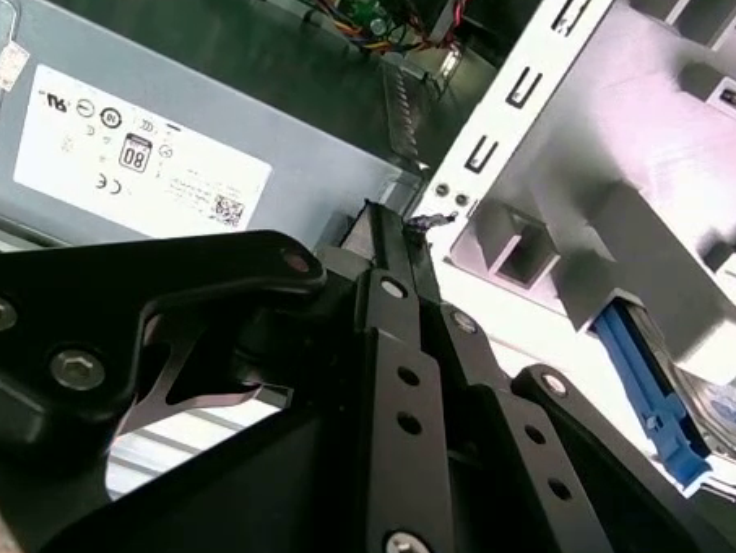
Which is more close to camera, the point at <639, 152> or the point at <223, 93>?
the point at <223, 93>
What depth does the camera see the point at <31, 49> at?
0.19 metres
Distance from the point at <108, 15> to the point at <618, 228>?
0.28 metres
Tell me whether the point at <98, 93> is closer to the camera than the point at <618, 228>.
yes
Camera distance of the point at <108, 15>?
0.19 metres
